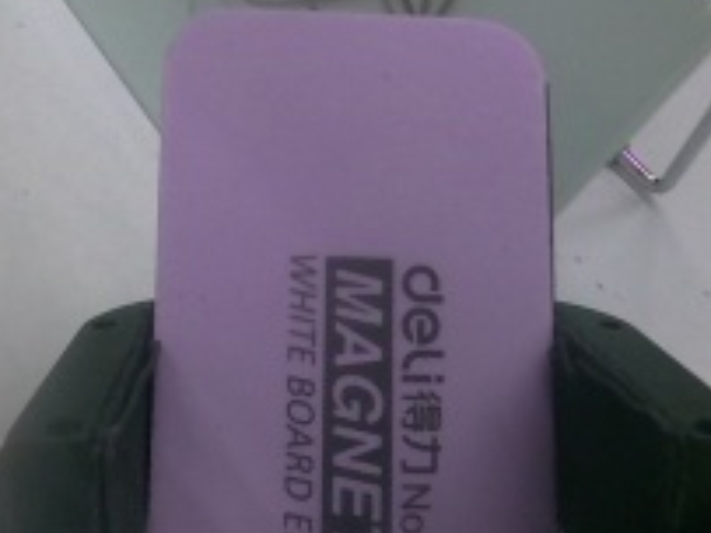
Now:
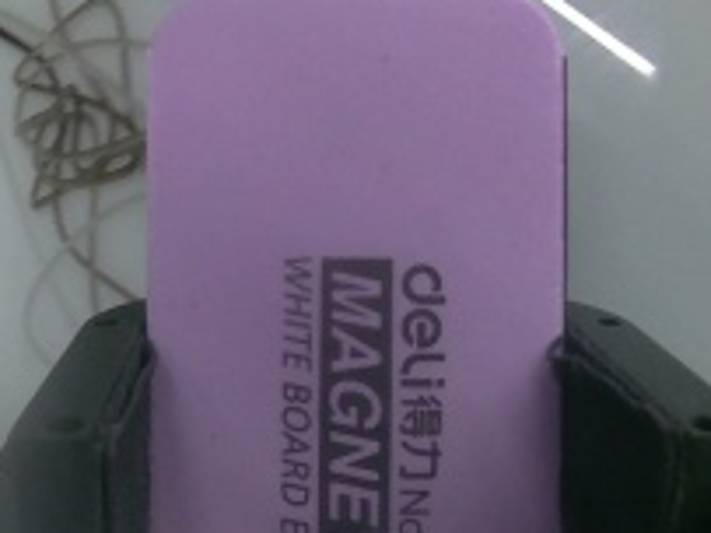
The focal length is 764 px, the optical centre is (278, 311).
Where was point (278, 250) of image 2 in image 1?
moved
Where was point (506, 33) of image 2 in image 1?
moved
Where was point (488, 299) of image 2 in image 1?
moved
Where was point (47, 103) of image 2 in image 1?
out of view
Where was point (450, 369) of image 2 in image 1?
moved
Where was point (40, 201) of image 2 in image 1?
out of view
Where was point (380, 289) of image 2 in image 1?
moved
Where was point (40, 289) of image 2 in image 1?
out of view
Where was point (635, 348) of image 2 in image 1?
on the gripper
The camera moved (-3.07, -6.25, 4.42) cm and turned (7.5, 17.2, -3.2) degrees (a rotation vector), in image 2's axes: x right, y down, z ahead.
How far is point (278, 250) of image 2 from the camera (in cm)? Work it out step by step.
Match in image 1: it moved, so can't triangulate
Depth by eye ~ 7.9 cm
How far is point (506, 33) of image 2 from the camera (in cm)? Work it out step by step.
Match in image 1: it moved, so can't triangulate
Depth by eye ~ 7.8 cm
